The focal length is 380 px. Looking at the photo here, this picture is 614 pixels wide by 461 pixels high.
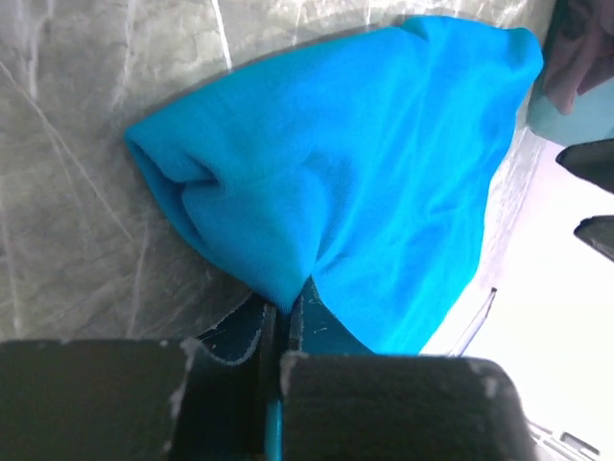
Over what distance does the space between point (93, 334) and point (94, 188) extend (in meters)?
0.04

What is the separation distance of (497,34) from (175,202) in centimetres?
20.2

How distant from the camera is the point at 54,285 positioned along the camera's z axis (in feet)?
0.29

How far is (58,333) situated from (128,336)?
20 millimetres

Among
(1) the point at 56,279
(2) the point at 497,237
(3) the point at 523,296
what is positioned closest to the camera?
(1) the point at 56,279

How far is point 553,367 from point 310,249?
808 millimetres

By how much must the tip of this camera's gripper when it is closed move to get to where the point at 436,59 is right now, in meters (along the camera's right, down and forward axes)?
(0.065, -0.096, 0.018)

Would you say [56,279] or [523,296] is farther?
[523,296]

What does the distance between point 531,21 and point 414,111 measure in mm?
179

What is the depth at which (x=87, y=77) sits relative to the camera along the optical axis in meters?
0.08

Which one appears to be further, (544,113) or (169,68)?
(544,113)

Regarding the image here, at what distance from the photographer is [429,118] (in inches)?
7.05

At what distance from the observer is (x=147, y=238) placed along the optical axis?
0.335ft

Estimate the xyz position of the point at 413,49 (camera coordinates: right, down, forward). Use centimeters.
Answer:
(4.2, -7.2, 14.6)

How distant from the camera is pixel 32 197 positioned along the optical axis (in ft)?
0.25

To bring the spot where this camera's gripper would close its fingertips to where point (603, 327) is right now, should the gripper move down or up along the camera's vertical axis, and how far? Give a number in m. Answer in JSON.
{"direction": "down", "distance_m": 0.140}

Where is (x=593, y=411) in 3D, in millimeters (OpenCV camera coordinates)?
(545, 338, 704)

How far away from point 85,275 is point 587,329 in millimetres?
784

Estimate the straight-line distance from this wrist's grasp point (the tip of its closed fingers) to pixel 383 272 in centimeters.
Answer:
6.5

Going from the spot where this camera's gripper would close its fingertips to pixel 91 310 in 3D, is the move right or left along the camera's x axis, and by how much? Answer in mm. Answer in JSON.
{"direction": "left", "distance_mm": 50}

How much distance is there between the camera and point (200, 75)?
0.312ft

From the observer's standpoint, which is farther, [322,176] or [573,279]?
[573,279]

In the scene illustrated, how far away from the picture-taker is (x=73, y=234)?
0.09 m

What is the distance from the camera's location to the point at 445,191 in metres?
0.23

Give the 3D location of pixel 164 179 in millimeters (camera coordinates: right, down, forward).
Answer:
(-36, -14, 95)

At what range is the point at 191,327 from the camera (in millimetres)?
128

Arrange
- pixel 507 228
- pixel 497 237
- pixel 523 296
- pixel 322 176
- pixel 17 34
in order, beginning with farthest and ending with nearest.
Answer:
pixel 523 296 → pixel 507 228 → pixel 497 237 → pixel 322 176 → pixel 17 34
